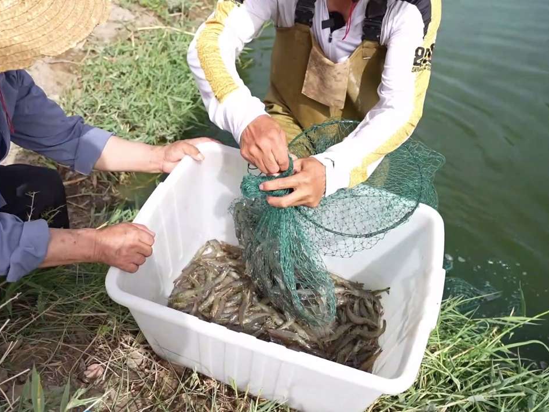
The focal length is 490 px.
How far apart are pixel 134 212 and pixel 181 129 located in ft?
3.51

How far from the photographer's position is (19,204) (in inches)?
101

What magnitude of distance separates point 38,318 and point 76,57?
2626 millimetres

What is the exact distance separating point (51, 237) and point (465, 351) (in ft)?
6.83

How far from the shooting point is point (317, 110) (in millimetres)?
3093

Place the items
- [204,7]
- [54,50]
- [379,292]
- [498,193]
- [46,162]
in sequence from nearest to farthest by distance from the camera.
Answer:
[54,50]
[379,292]
[46,162]
[498,193]
[204,7]

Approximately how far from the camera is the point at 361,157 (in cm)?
220

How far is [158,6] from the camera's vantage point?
4898 mm

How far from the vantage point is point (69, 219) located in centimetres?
308

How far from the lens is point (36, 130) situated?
2.48 m

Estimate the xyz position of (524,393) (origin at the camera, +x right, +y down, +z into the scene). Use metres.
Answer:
(1.16, 0.87, 2.36)

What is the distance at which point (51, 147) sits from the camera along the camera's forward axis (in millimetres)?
2565

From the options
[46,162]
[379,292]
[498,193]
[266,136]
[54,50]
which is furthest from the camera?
[498,193]

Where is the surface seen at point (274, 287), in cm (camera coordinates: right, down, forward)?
(0, 40, 243)

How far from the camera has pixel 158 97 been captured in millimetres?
3984

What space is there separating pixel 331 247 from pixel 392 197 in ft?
1.62

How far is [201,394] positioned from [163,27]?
3.55 meters

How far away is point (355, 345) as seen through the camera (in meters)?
2.48

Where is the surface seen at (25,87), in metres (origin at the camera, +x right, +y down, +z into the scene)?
(-1.24, -0.59, 2.37)

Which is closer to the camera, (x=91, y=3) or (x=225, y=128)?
(x=91, y=3)

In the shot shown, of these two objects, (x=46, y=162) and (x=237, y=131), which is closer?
(x=237, y=131)

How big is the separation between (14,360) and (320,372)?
147 cm

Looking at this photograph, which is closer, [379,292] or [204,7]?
[379,292]
